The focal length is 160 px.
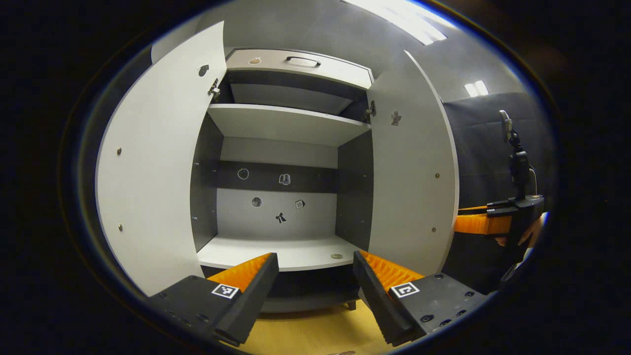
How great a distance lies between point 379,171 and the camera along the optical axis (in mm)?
380

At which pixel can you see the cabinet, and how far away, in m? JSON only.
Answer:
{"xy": [281, 128], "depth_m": 0.478}

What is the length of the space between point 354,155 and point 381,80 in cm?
30.6

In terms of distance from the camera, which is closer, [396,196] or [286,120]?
[396,196]

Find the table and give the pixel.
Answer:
[315, 333]

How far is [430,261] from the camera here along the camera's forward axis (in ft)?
0.637

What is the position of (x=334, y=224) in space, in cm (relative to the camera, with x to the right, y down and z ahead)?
(8.5, 21.0, 62.9)

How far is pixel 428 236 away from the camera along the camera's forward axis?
0.716ft

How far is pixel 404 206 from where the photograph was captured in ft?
0.955

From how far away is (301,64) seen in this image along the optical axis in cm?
36.7

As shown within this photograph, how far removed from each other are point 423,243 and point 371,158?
29.6 cm

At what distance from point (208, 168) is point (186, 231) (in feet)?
0.810

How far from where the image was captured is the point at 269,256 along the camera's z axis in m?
0.134

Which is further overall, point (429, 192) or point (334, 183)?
point (334, 183)

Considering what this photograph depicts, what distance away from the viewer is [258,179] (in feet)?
1.829

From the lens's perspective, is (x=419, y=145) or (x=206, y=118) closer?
(x=419, y=145)

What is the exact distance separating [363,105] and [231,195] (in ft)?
1.945

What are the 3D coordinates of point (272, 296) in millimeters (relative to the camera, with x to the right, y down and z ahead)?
(-141, 444, 377)

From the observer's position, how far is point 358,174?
50.0 centimetres
